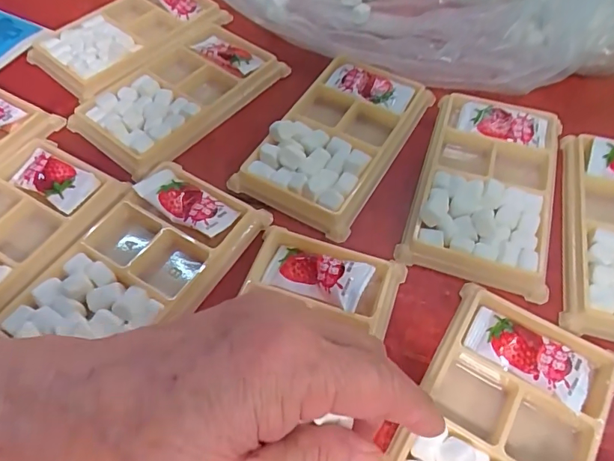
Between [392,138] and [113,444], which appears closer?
[113,444]

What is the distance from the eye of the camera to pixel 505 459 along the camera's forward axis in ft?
0.64

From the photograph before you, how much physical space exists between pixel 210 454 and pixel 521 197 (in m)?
0.22

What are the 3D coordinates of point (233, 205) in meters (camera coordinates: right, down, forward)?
(-0.042, -0.014, 0.269)

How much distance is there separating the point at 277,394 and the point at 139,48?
1.020 ft

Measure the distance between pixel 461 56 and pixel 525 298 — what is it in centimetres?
17.0

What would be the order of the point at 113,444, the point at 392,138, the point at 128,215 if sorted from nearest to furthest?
the point at 113,444 < the point at 128,215 < the point at 392,138

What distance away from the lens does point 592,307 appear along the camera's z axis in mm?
234

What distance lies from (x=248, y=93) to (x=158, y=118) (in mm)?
64

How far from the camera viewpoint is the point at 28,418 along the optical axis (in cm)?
12.5

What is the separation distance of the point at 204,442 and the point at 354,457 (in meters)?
0.06

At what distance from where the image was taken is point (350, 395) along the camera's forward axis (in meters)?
0.14

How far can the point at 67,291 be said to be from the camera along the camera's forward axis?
236mm

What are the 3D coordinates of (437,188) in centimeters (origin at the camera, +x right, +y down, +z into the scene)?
(7.7, -2.5, 27.4)

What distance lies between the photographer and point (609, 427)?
0.689ft

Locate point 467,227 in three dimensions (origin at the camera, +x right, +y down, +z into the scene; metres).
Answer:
(0.090, -0.002, 0.261)

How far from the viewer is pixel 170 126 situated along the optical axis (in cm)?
30.1

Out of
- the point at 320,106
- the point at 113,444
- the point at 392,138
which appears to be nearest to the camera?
the point at 113,444

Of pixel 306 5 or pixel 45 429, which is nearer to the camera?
pixel 45 429

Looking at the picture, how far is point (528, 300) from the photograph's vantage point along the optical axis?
246 mm

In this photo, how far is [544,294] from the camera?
24.5cm

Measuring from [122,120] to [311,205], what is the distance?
0.468ft

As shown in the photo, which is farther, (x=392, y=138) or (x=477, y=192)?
(x=392, y=138)
